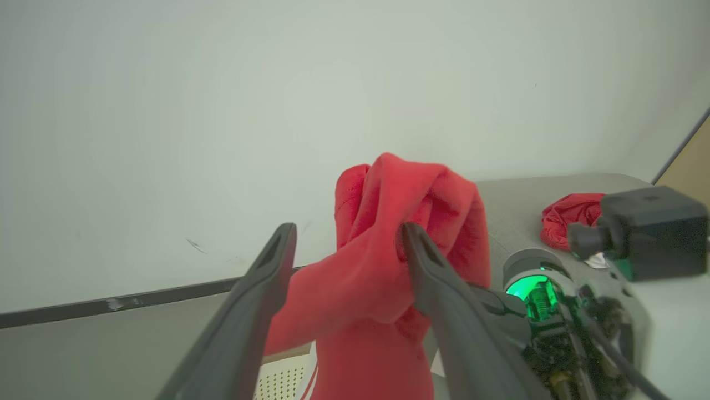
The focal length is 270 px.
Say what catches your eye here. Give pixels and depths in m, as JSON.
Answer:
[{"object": "cream perforated plastic laundry basket", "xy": [283, 377], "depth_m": 0.479}]

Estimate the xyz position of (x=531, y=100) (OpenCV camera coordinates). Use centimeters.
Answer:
(47.3, -25.4, 70.5)

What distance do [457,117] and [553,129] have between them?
394 millimetres

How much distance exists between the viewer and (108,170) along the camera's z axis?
444 mm

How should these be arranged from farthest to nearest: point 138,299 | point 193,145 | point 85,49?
point 138,299 → point 193,145 → point 85,49

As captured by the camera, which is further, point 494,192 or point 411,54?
point 494,192

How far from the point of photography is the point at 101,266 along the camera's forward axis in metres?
0.542

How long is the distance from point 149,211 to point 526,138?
969 mm

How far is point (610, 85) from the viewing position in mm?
787

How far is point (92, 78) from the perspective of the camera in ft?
1.195

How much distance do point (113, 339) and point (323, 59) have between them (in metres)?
0.725

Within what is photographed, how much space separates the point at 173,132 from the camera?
449 mm

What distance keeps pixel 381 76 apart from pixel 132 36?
1.308ft

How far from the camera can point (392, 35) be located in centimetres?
47.9

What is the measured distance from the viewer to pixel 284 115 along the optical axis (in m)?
0.503

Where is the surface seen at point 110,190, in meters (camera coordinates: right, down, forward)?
(-0.431, -0.011, 0.463)

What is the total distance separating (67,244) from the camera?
0.488m

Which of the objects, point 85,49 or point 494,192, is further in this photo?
point 494,192
